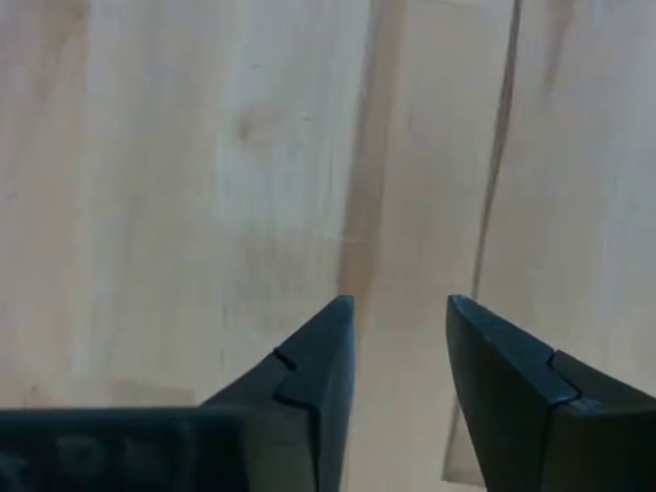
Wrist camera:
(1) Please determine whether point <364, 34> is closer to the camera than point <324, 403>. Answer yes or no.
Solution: No
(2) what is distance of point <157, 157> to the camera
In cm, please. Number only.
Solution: 15
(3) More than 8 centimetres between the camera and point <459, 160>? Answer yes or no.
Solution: Yes
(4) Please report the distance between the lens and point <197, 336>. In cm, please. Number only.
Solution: 15
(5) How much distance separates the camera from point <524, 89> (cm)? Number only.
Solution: 13
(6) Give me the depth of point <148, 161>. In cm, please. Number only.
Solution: 15
